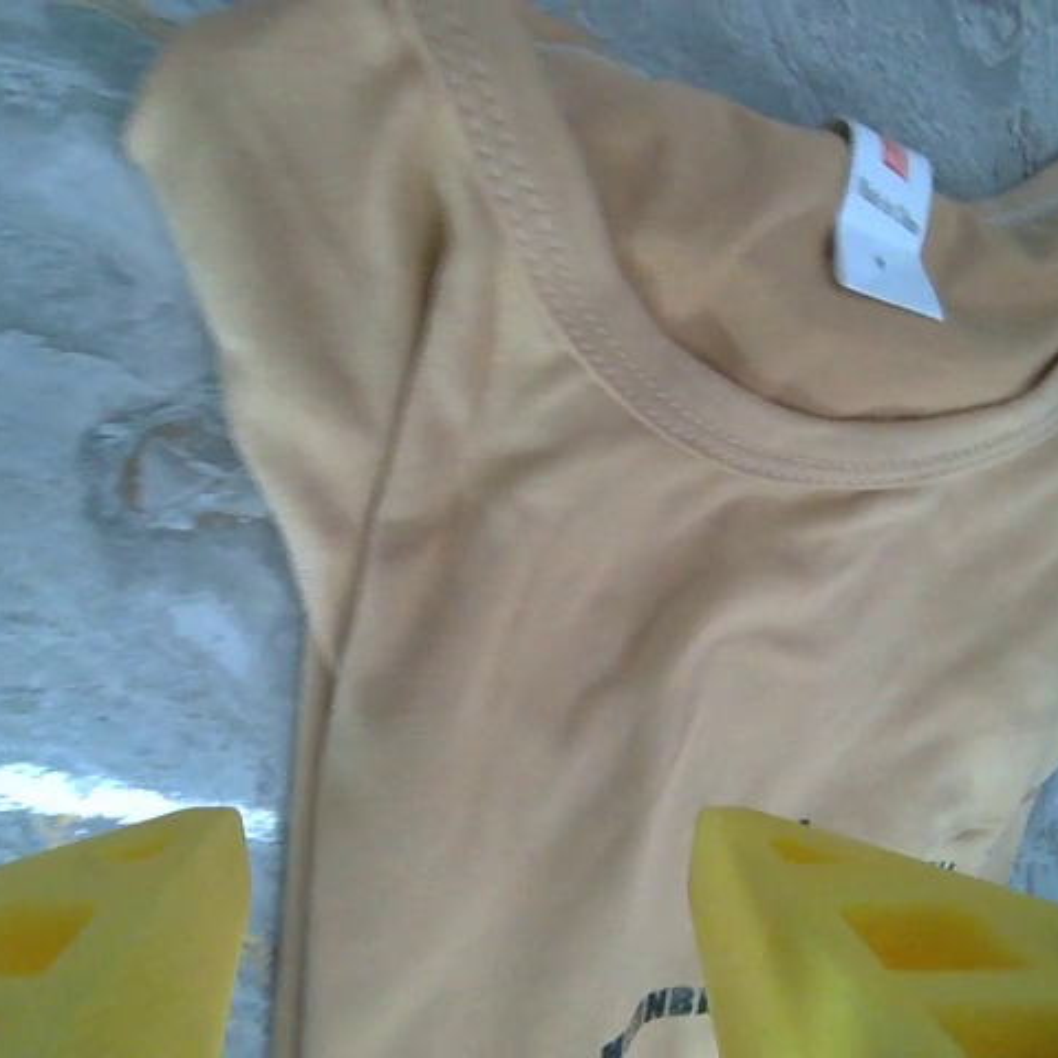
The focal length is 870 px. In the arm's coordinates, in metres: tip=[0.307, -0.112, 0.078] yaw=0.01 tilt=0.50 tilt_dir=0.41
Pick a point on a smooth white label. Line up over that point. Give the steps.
Smooth white label: at (887, 221)
Spot straight below the gripper: (301, 651)
Gap right in the picture ≈ 0.101 m
Gap up in the picture ≈ 0.071 m
Picture right, in the arm's axes = (cos(yaw), sin(yaw)) = (cos(0.01), sin(0.01)) = (1.000, 0.010)
Picture up, in the arm's axes = (-sin(yaw), cos(yaw)) = (-0.010, 1.000)
Move = gap right × picture right + gap up × picture up = 0.101 × (1.000, 0.010) + 0.071 × (-0.010, 1.000) = (0.100, 0.072) m
Target = tip + move = (0.307, -0.112) + (0.100, 0.072) = (0.407, -0.040) m
Length of the move = √(0.100² + 0.072²) = 0.123 m
Lined up before moving (within 0.02 m)? 0.123 ≥ 0.02, so no
